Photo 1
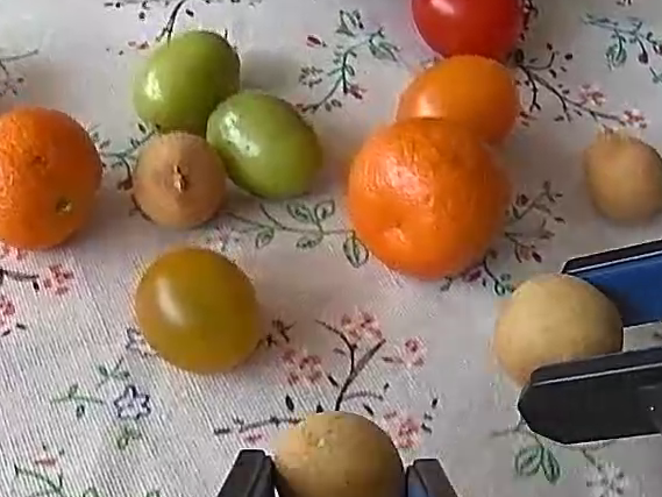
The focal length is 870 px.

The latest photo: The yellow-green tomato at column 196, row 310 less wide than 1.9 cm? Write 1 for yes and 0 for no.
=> 0
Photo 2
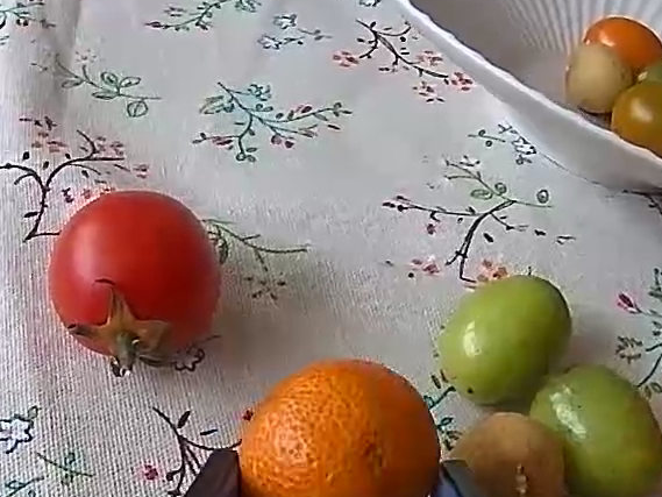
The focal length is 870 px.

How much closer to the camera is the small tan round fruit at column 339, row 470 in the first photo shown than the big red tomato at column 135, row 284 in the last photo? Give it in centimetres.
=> 2.7 cm
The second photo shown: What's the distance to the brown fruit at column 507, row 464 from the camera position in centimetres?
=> 16.5 cm
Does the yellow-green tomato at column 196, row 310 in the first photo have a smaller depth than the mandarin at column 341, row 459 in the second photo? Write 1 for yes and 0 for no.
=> 0
